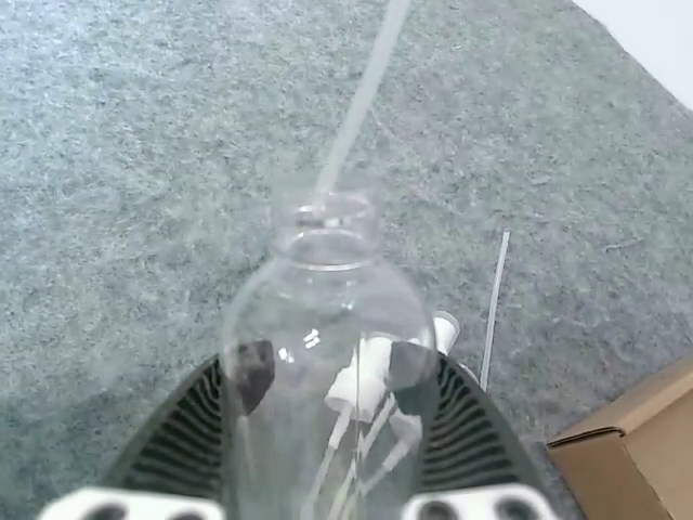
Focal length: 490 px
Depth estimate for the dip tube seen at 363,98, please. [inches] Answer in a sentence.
The dip tube seen at 363,98 sits 11.7 in from the camera.
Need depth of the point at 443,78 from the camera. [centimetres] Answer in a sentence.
Along the camera's viewing axis, the point at 443,78 is 32.1 cm out.
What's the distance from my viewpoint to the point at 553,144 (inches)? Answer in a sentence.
Looking through the camera, the point at 553,144 is about 12.6 in away.
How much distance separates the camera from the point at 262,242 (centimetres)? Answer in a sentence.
Seen from the camera, the point at 262,242 lies at a depth of 24.2 cm.
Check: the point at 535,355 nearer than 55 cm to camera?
yes
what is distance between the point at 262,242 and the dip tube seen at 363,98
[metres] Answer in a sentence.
Between the point at 262,242 and the dip tube seen at 363,98, the distance is 0.117 m.
